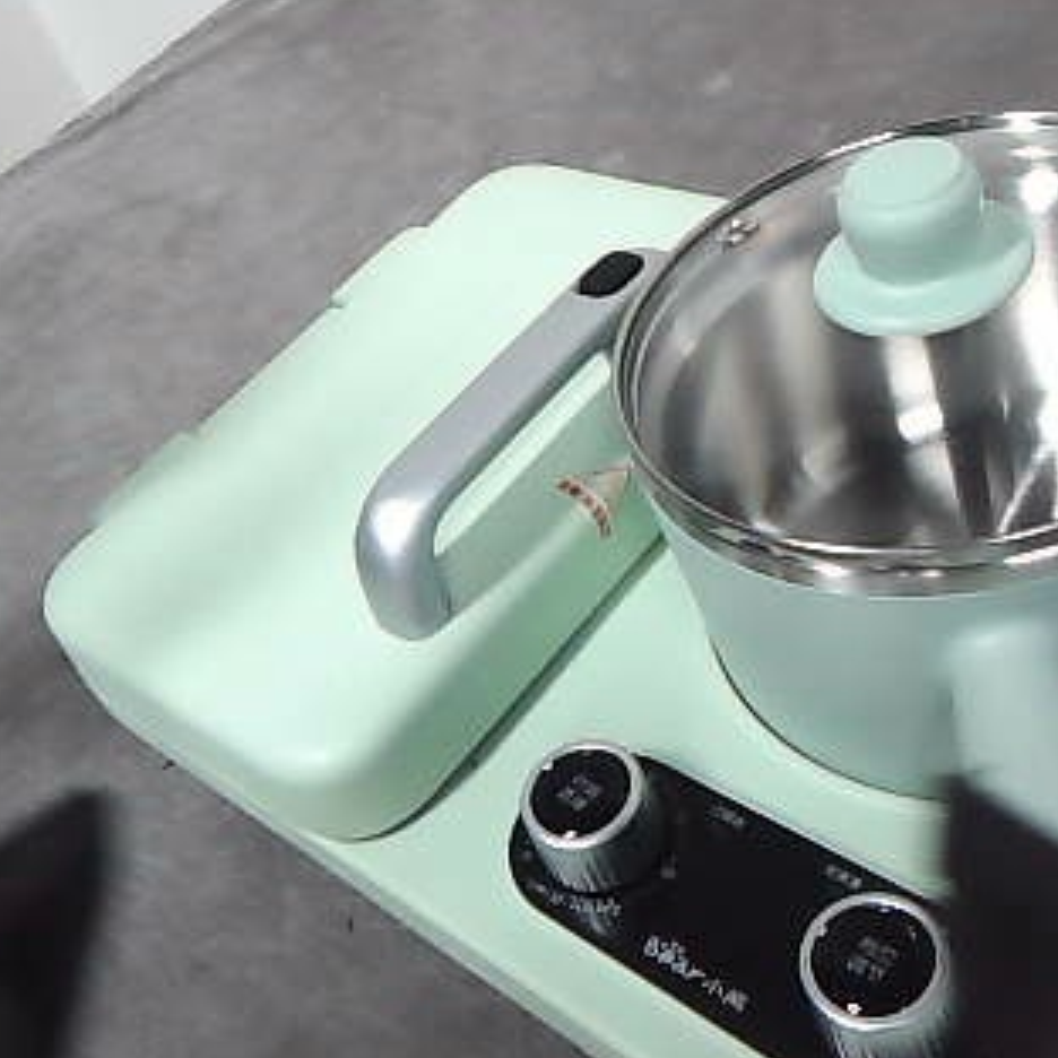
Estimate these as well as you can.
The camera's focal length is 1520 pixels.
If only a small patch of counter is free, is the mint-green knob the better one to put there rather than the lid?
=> yes
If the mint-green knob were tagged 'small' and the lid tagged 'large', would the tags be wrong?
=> no
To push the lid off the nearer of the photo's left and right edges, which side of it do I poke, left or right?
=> left
